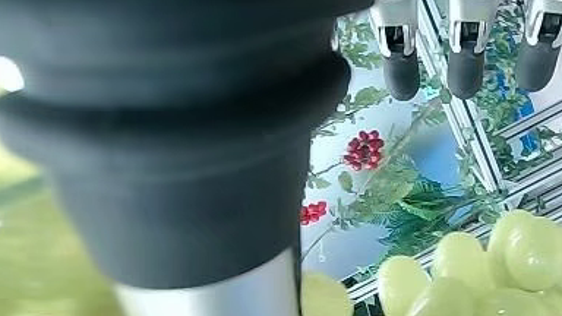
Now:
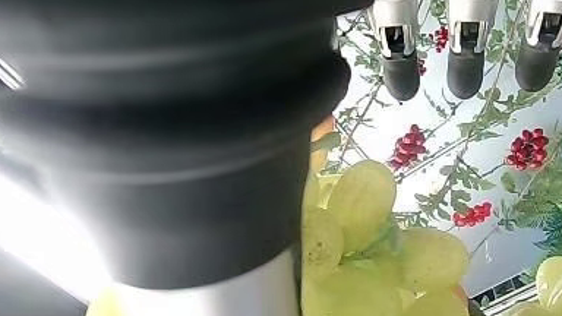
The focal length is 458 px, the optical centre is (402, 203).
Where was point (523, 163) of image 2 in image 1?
[358, 163]
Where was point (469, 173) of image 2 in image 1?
[307, 171]
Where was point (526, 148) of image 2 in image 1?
[362, 149]
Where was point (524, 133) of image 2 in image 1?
[361, 134]
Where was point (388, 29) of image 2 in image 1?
on the gripper
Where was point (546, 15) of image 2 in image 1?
on the gripper
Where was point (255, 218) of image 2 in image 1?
on the gripper
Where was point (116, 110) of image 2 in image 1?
on the gripper
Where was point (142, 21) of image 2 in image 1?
on the gripper
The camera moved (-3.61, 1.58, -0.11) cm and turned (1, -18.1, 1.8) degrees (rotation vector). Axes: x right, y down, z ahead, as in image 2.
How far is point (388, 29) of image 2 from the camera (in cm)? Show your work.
In image 1: it moves with the camera, so can't triangulate
Estimated depth: about 17.3 cm
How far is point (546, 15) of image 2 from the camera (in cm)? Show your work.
In image 1: it moves with the camera, so can't triangulate
Estimated depth: about 15.5 cm
